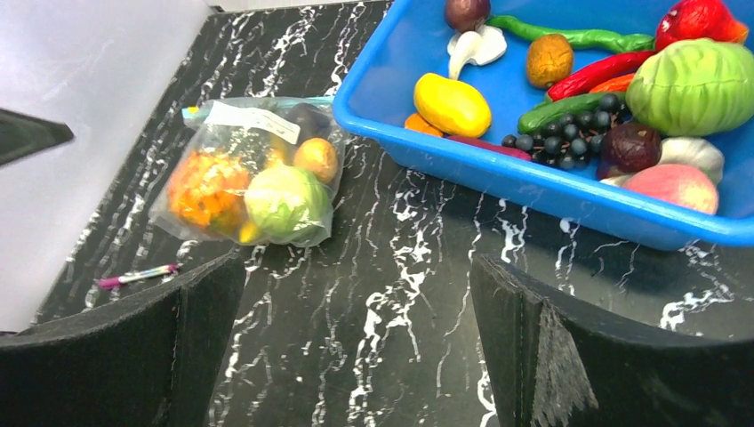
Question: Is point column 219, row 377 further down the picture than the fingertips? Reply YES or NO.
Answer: YES

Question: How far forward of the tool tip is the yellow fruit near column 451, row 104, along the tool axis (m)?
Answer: approx. 0.309 m

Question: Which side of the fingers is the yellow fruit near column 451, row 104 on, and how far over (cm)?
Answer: 10.1 cm to the right

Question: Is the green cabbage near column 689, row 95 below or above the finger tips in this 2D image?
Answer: above

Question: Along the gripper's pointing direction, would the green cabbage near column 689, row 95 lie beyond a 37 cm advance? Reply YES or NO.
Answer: NO

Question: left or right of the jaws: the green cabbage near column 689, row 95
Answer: right

